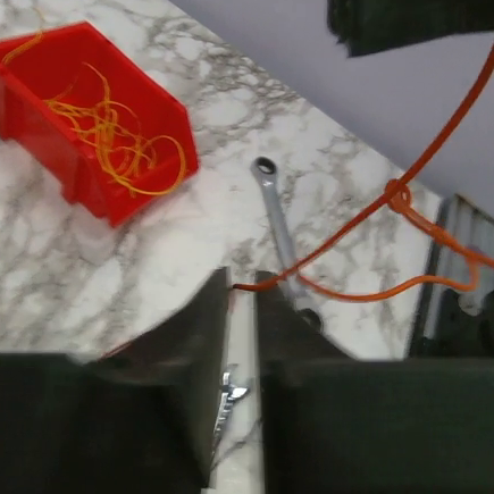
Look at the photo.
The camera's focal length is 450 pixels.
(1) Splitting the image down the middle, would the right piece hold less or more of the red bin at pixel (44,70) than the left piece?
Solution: Less.
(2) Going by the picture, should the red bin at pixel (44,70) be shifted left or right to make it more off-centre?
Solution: Left.
